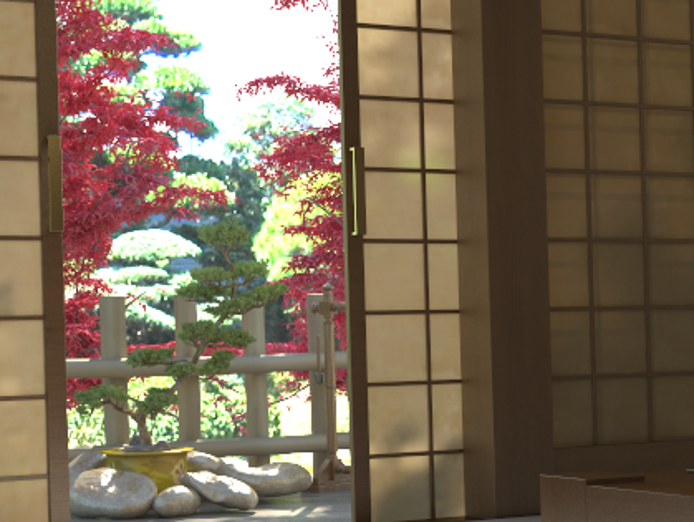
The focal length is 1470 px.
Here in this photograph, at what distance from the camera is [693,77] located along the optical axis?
5764 millimetres

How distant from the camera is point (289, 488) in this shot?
6768 millimetres

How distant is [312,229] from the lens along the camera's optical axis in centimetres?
979

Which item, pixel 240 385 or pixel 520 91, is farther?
pixel 240 385

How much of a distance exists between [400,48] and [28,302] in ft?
5.37

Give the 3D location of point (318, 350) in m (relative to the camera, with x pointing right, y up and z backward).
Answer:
(-0.15, -0.46, -7.54)

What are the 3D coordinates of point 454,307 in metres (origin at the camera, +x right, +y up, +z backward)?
(0.38, -0.17, -5.31)

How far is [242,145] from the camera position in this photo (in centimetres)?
1160

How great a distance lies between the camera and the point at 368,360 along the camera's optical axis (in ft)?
16.8

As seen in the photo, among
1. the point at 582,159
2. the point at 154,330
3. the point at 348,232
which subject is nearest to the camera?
the point at 348,232

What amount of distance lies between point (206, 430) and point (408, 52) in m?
6.53

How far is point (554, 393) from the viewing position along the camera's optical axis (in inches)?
211

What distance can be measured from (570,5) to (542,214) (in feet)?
2.65

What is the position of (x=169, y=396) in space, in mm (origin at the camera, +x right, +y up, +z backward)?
(-804, -616, -6611)

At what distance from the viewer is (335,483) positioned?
742 cm

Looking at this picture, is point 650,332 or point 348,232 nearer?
point 348,232

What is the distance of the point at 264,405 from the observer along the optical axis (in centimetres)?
776

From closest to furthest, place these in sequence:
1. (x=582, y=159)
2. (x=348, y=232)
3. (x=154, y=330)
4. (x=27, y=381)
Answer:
(x=27, y=381), (x=348, y=232), (x=582, y=159), (x=154, y=330)

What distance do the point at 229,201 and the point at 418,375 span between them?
21.3 feet

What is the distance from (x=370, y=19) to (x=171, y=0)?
21.5 ft

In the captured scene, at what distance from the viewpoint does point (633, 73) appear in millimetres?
5634

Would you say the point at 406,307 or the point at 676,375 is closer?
the point at 406,307

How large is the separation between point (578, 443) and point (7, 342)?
2.14 meters
